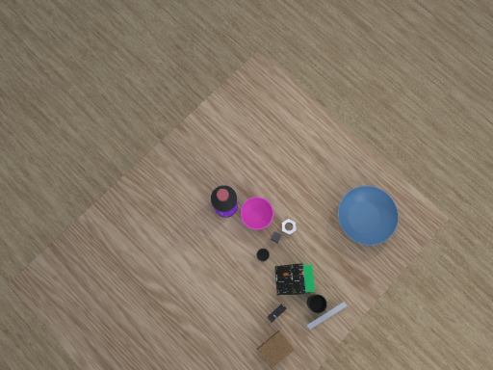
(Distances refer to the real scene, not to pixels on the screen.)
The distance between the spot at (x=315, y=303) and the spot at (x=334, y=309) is 5.3cm.
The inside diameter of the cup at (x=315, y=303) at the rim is 4.5cm.
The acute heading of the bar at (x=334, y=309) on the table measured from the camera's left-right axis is 30°.
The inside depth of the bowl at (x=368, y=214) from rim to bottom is 4.2cm.
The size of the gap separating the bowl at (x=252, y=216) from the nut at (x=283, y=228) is 3.1cm.
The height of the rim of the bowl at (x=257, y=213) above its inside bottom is 3.6cm.
